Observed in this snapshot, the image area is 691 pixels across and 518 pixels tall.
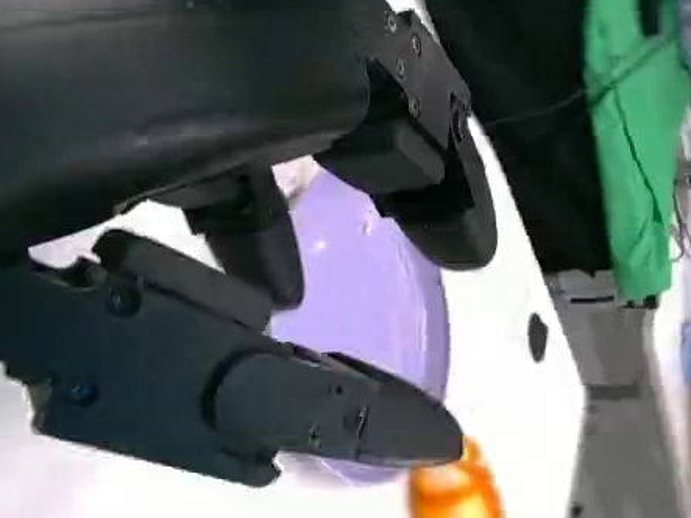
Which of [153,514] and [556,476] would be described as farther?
[556,476]

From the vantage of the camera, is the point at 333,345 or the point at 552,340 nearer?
the point at 333,345

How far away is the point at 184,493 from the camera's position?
0.283 metres

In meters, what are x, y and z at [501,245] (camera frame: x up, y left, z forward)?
(0.014, -0.163, 0.638)

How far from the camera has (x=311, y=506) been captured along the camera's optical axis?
1.150 ft

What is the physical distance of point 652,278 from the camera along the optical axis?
848 mm

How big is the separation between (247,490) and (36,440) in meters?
0.116

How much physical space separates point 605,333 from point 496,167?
233.2 centimetres

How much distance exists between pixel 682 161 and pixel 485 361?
3.273ft

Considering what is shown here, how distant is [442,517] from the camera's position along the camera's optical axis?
41.5 cm

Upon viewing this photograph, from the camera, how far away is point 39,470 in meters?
0.233

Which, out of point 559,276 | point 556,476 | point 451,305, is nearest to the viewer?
point 451,305

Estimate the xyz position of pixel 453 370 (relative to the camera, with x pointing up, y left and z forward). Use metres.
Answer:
(-0.095, -0.091, 0.514)

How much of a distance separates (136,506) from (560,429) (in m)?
0.577

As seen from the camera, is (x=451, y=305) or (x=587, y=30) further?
(x=587, y=30)

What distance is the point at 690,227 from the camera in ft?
4.361

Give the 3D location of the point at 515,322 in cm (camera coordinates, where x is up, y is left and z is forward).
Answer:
(-6.7, -18.0, 64.1)

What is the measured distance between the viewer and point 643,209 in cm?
81.8

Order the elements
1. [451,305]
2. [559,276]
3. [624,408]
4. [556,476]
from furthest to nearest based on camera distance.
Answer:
[624,408] > [559,276] > [556,476] > [451,305]

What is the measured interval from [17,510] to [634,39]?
91.0 cm

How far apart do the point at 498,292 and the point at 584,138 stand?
0.291 metres

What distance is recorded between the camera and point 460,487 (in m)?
0.424

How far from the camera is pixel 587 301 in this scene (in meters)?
0.927
